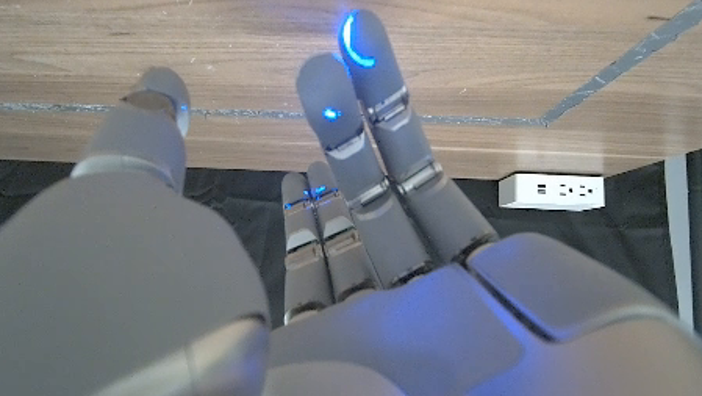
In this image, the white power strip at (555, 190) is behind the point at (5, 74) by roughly 236 mm.
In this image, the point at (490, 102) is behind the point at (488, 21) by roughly 105 mm.
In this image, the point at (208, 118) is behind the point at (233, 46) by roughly 138 mm.
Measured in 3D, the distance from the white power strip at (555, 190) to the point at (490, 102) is 308 mm.
